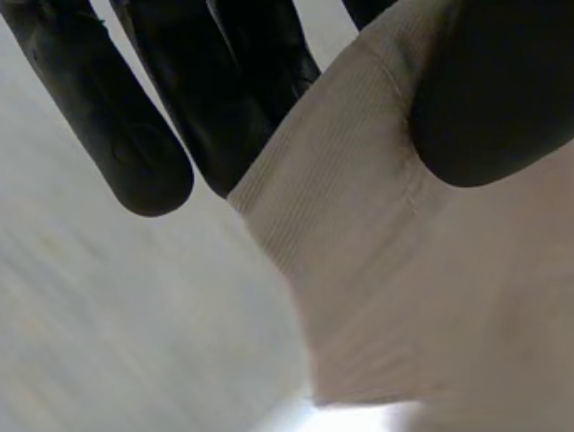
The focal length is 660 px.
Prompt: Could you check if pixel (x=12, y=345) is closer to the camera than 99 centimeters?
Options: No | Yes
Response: Yes

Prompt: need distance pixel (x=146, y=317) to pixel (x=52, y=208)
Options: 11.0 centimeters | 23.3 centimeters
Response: 11.0 centimeters

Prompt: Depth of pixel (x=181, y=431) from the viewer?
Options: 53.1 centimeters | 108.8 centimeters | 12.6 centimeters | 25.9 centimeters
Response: 53.1 centimeters

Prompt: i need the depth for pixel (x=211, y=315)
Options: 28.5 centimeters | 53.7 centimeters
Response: 53.7 centimeters

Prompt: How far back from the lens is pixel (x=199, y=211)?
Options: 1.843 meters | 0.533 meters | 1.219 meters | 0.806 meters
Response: 0.533 meters

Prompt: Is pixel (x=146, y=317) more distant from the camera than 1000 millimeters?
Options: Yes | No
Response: No

